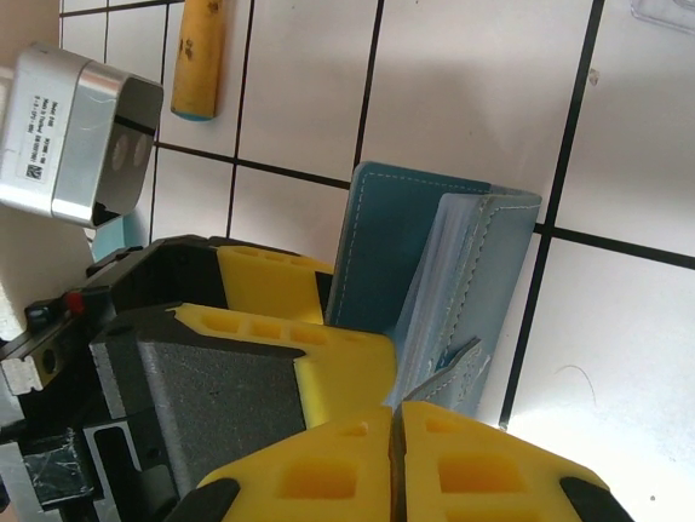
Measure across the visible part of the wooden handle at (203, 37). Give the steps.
Actual size ≈ 2.4 cm
Edge pixels: (180, 35), (222, 39)
Size in pixels = √((222 - 180)² + (39 - 35)²) = 42 px
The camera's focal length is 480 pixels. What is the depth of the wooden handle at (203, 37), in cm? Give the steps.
Depth = focal length · actual size / size in pixels = 480 · 2.4 / 42 = 27.4 cm
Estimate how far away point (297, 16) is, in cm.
25.5
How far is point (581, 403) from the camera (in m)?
0.174
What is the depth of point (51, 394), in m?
0.122
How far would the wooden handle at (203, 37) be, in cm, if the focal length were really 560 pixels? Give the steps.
Depth = focal length · actual size / size in pixels = 560 · 2.4 / 42 = 32.0 cm
